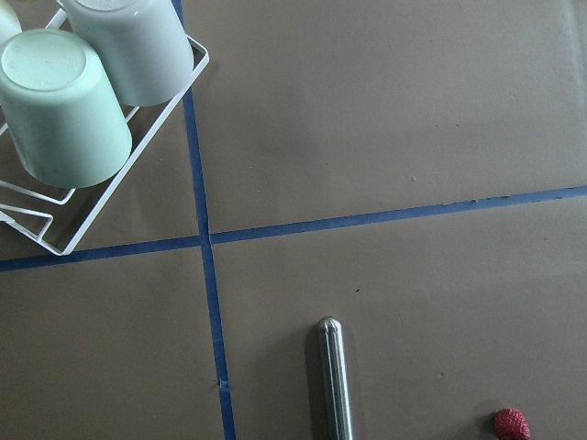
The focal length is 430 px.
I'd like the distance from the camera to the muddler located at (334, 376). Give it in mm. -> 383 millimetres
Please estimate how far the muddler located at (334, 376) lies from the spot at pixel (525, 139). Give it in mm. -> 299 millimetres
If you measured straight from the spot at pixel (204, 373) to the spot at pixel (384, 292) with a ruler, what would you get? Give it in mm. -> 182 millimetres
